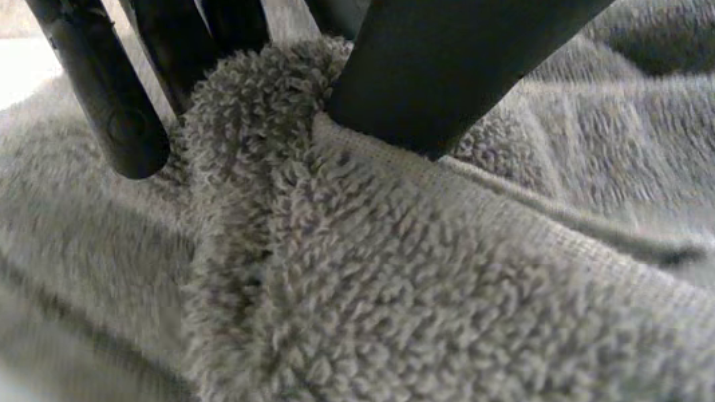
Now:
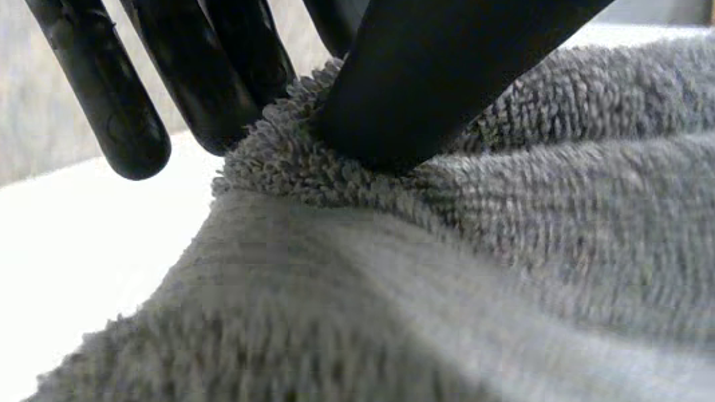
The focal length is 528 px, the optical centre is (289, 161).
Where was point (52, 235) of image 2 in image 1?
out of view
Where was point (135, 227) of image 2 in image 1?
[7, 96]
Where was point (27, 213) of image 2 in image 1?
out of view
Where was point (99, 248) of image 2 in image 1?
out of view
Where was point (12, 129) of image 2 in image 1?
out of view
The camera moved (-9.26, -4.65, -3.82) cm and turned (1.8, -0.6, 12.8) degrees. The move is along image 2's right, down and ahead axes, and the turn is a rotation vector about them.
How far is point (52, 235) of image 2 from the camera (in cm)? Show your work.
In image 1: out of view, so can't triangulate
Depth by eye: about 47.7 cm
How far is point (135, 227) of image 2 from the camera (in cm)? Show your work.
In image 1: (7, 96)
Lens distortion: small
With the camera's turn undone = (7, 96) rotated by (-1.8, 0.6, -12.8) degrees = (9, 176)
Shift in x = 9 - 135 = -126 px
Pixels from centre = 9 - 289 = -280 px
Depth = (focal length * move right - pixels from centre * move ahead) / shift = (528 * (-9.26) - (-280) * (-3.82)) / (-126) = (-4889.28 - 1069.6) / (-126) = -5958.88 / (-126) = 47.3 cm
